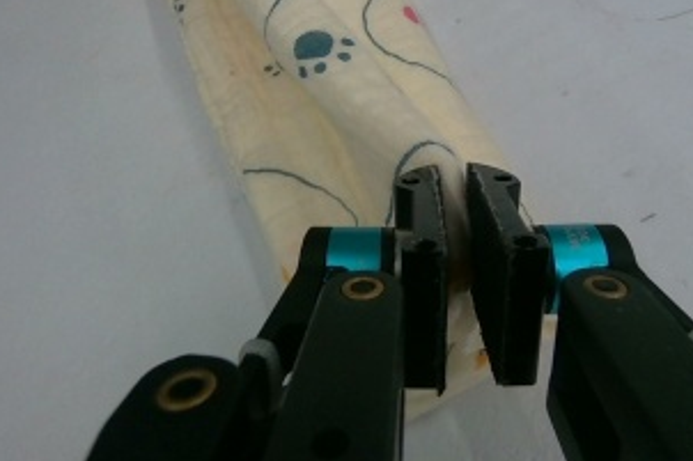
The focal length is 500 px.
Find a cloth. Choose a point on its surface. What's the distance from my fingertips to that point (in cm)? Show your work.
Where the fingertips would meet: at (440, 219), depth: about 11.2 cm
Cloth: at (338, 111), depth: about 12.4 cm
Ahead = object depth - fingertip depth = 12.4 - 11.2 = 1.2 cm
Right of the fingertips: about -2.4 cm
Down from the fingertips: about -2.6 cm
Distance = sqrt(ahead^2 + right^2 + down^2) = sqrt(1.2^2 + (-2.4)^2 + (-2.6)^2) = 3.7 cm
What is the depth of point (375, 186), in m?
0.12
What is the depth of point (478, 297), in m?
0.09
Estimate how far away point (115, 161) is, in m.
0.17
